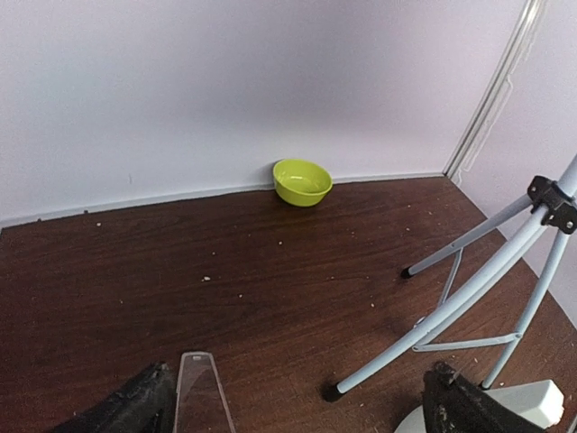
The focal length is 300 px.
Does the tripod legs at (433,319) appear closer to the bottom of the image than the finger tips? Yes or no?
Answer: No.
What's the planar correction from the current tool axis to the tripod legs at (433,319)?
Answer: 125 millimetres right, 98 millimetres down.
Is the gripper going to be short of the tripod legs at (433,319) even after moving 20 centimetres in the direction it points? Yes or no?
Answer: No.
